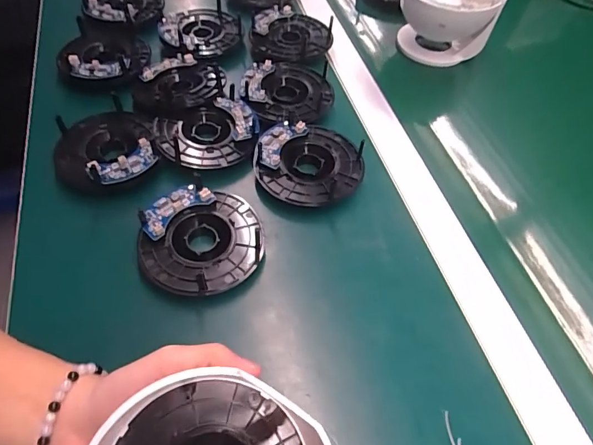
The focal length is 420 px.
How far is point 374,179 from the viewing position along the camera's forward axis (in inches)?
16.36

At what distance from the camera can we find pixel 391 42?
2.112ft

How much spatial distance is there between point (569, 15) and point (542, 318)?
725mm

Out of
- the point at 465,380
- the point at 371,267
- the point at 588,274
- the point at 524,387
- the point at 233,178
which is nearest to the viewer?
the point at 465,380

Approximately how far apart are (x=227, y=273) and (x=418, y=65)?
41.0cm

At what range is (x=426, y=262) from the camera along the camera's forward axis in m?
0.37

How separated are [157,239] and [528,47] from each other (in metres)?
0.91

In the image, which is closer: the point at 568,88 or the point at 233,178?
the point at 233,178

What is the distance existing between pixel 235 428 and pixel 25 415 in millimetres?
113

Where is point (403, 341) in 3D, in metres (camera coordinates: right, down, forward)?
(0.081, 0.092, 0.321)

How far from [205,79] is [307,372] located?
1.062 feet

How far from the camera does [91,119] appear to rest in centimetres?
41.3

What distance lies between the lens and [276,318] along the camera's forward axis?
1.047ft

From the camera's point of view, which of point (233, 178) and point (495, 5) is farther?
point (495, 5)

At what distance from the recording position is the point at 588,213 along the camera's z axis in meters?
1.21

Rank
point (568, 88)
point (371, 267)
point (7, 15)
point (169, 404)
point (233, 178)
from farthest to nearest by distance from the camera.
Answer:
point (568, 88) > point (7, 15) > point (233, 178) > point (371, 267) > point (169, 404)

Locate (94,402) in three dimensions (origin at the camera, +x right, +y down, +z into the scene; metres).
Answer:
(-0.105, 0.093, 0.207)

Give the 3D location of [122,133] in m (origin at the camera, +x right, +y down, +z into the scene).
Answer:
(-0.173, -0.086, 0.407)

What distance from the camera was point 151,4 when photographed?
0.54m

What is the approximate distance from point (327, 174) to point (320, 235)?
60 millimetres

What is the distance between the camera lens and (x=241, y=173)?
40.7 cm

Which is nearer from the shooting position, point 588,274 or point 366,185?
point 366,185

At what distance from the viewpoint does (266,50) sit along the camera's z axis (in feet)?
1.67
